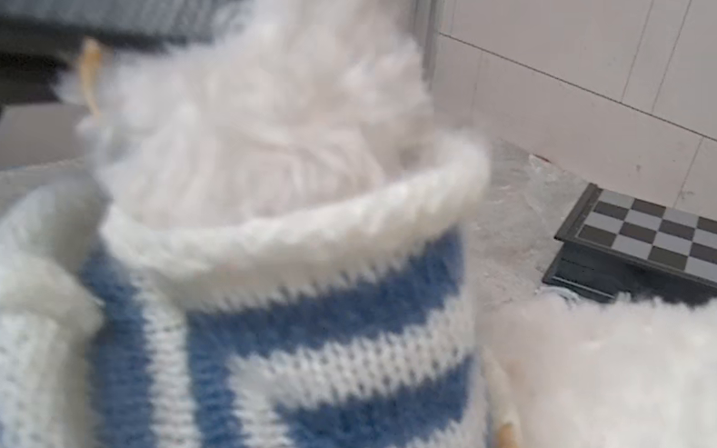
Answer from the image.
1. between the point at column 98, row 45 and the point at column 540, row 315 which is further from camera
point at column 540, row 315
2. Range to the point at column 167, row 361, in mm? Leave out the unit.
78
3. Ranking the point at column 712, row 168 and the point at column 704, row 396 by distance from the camera, which comes out farther?
point at column 712, row 168
4. Say the depth of the point at column 612, row 434. Measure in mm. Leave out the unit.
101
5. Find the depth of the point at column 84, row 81. Measure in mm. Leave out the unit.
92
6. How much distance lies between the point at column 704, row 396 and the point at column 612, row 434, point to point, in mm? Leave out the unit.
19
